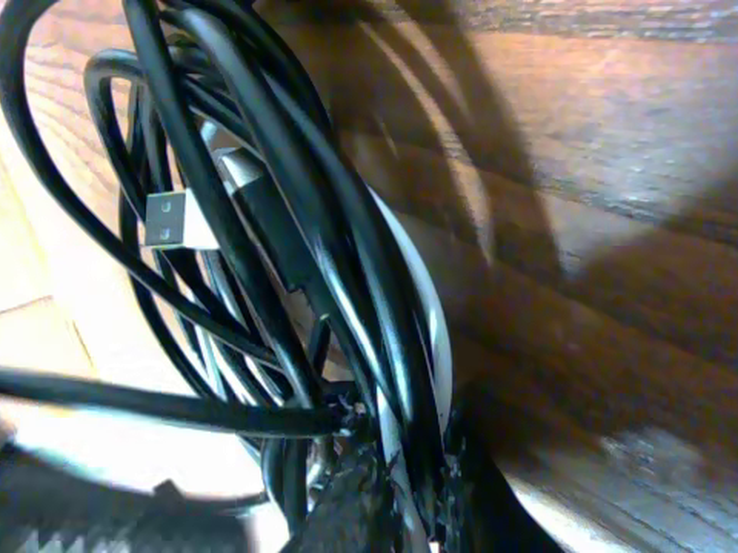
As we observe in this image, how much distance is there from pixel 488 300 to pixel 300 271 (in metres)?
0.032

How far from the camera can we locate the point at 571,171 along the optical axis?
5.9 cm

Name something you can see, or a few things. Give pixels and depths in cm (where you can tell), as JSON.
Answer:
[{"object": "black cables", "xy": [269, 231]}, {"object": "silver USB plug", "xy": [171, 226], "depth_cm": 10.9}, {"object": "white cable", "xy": [435, 346]}]

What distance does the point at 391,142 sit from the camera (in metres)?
0.082

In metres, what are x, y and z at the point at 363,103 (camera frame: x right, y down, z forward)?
(-0.001, -0.029, 0.084)

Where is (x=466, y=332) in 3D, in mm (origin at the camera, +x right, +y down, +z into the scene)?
(17, 10, 85)

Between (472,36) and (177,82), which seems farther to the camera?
(177,82)

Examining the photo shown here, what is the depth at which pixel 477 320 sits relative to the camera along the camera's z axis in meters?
0.082

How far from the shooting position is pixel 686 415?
0.059m

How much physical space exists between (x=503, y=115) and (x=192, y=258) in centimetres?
9.2

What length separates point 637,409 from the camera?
0.210ft

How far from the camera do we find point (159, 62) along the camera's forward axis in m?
0.083

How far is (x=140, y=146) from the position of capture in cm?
13.3

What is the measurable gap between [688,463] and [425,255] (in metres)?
0.049

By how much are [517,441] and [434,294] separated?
0.099 ft

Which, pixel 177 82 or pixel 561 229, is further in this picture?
pixel 177 82

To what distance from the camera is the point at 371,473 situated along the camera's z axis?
0.246 feet
